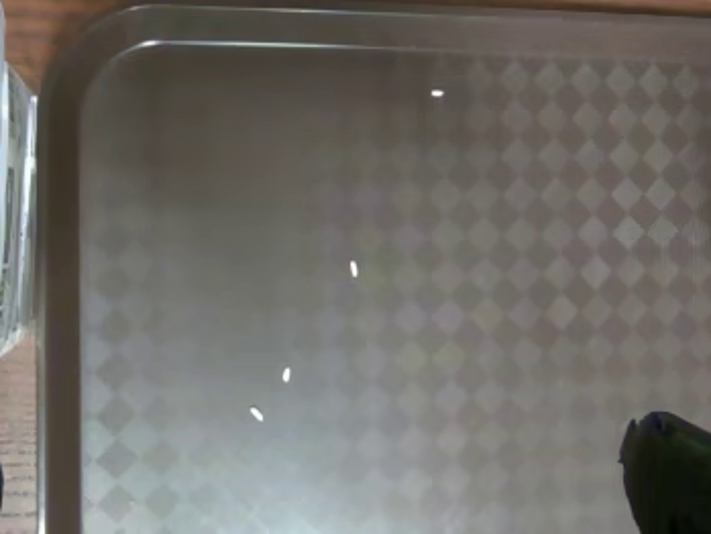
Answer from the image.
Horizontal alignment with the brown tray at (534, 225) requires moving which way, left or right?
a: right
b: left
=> a
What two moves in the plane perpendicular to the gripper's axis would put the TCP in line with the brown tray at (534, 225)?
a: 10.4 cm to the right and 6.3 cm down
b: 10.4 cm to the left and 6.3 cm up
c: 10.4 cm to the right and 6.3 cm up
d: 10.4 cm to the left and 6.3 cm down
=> a
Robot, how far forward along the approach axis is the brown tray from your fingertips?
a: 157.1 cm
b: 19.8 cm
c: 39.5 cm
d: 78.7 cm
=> b
